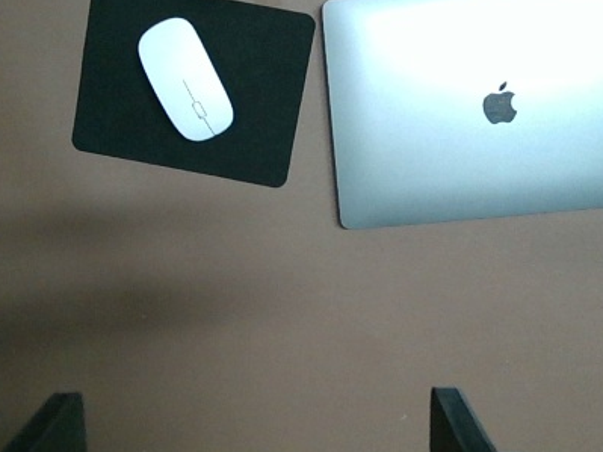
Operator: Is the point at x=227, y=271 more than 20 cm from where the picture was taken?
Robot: yes
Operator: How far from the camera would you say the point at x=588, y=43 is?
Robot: 50.8 cm
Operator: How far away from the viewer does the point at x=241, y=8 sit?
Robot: 51.5 cm
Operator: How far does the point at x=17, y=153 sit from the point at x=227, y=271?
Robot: 23.0 cm
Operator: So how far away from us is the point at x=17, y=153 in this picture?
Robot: 55.2 cm
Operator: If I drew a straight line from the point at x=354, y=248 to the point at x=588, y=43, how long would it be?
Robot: 28.1 cm
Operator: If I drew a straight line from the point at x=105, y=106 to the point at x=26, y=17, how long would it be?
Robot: 10.8 cm
